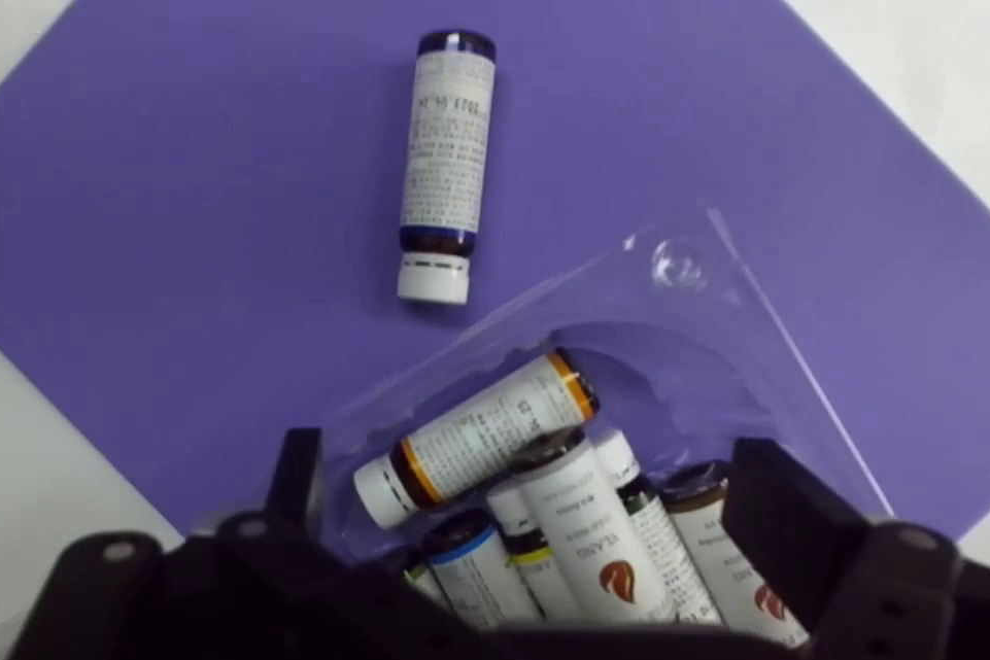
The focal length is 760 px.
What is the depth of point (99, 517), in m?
0.265
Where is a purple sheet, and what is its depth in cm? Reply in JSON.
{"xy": [147, 217], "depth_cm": 25.5}
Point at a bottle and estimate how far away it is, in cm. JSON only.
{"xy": [458, 53], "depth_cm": 22.0}
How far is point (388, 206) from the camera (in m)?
0.248
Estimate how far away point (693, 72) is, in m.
0.238
